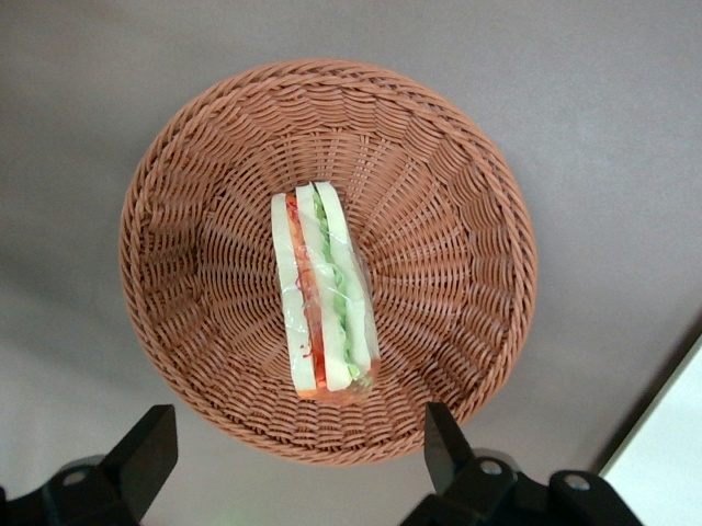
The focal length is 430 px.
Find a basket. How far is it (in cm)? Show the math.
Position in the image: (461, 207)
Endpoints: (124, 291), (532, 232)
Size in pixels = sqrt((532 - 124)^2 + (291 - 232)^2) = 412 px
Real size ≈ 28.7 cm
Depth = focal length * real size / size in pixels = 430 * 28.7 / 412 = 30.0 cm
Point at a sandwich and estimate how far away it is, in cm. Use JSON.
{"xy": [323, 297], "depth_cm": 25.1}
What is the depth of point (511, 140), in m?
0.30
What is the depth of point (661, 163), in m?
0.30
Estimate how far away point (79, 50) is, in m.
0.32
